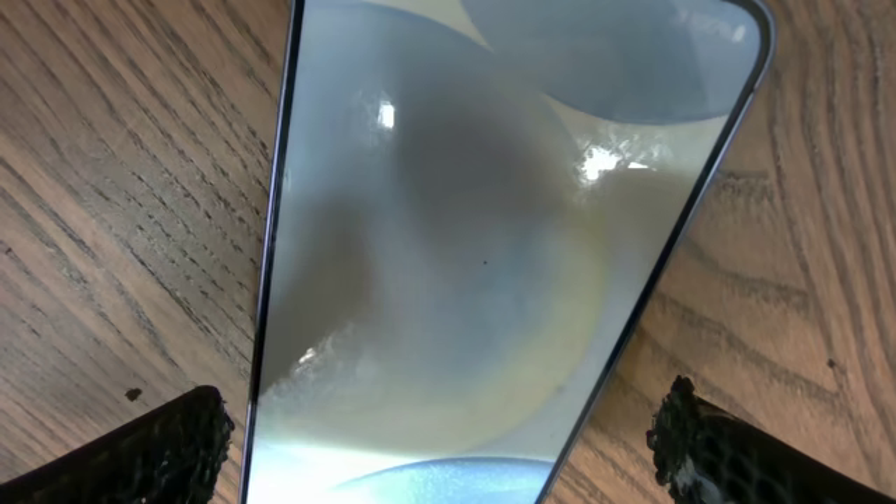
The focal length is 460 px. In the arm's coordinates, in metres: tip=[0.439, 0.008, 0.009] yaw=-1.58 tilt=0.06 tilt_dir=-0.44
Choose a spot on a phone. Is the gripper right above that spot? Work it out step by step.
Phone: at (506, 128)
Going straight down, the gripper lands at: (444, 393)
Gap right in the image ≈ 0.009 m
Gap up in the image ≈ 0.058 m
Image right, in the arm's axes = (cos(yaw), sin(yaw)) = (cos(-1.58), sin(-1.58)) = (-0.009, -1.000)
Image up, in the arm's axes = (-sin(yaw), cos(yaw)) = (1.000, -0.009)
Move = gap right × image right + gap up × image up = 0.009 × (-0.009, -1.000) + 0.058 × (1.000, -0.009) = (0.058, -0.010) m
Target = tip + move = (0.439, 0.008) + (0.058, -0.010) = (0.497, -0.002) m
Distance to move = √(0.058² + (-0.010)²) = 0.059 m
Lined up (within 0.02 m)? 0.059 ≥ 0.02, so no
